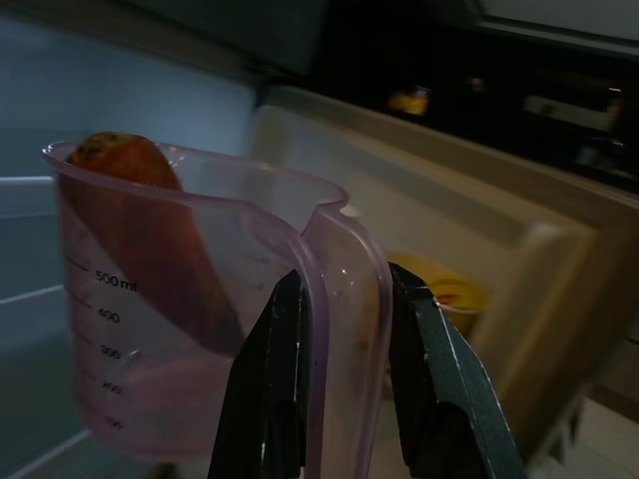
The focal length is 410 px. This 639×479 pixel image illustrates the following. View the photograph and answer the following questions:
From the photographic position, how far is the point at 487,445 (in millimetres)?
60

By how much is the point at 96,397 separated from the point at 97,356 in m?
0.015

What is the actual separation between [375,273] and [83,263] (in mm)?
89

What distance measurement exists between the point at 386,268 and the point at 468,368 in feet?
0.102

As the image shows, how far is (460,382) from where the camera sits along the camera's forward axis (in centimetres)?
6.8

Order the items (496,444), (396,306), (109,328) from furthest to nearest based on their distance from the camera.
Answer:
1. (109,328)
2. (396,306)
3. (496,444)

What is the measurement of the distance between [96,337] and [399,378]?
0.100 meters

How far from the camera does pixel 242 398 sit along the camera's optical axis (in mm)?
68

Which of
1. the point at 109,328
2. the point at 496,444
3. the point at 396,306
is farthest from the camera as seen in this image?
the point at 109,328

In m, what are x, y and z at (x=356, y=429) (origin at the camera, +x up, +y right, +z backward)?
(-0.049, 0.009, -0.105)

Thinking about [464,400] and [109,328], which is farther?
[109,328]

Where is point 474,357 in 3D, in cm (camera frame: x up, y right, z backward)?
(-2.2, 2.8, -7.4)

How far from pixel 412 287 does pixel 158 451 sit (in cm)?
11.3

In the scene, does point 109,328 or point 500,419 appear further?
point 109,328

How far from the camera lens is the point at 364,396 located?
0.333 feet

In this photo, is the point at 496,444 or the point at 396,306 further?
the point at 396,306

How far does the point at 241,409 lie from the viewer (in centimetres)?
6.7

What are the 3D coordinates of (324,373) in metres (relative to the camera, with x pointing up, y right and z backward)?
(-0.031, 0.000, -0.092)

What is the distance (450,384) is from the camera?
2.66 inches

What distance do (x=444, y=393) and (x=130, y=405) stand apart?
4.50 inches

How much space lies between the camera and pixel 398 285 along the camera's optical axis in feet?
0.290

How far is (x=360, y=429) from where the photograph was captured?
104mm

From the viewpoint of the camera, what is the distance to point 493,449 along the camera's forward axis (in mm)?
60
